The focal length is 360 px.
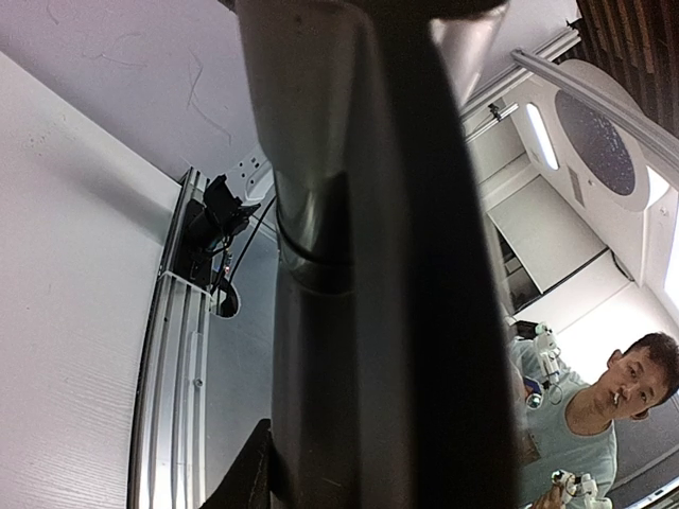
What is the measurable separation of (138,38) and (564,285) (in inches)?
190.35

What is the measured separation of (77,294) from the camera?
389 millimetres

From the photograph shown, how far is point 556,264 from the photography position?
13.423 feet

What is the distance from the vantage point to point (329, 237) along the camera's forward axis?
6.6 centimetres

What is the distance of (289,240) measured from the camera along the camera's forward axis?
0.073 metres

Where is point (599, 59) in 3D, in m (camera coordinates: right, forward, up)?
(1.954, 1.863, 1.363)

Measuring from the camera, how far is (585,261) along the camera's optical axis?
3817mm

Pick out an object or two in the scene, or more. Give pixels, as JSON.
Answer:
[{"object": "pipe", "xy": [362, 277]}]

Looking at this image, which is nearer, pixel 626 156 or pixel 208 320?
pixel 208 320

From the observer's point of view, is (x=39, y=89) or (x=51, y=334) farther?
(x=39, y=89)

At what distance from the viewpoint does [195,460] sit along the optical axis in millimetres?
377

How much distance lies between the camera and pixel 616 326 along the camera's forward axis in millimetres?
3207

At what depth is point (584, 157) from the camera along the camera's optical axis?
2845 millimetres

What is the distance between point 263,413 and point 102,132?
0.604 m

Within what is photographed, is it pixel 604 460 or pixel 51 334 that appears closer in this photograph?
pixel 51 334

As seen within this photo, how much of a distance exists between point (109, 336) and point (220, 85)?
1.613ft

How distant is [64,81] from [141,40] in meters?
0.185

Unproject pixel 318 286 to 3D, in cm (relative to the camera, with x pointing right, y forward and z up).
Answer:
(-0.2, 7.7, -0.8)
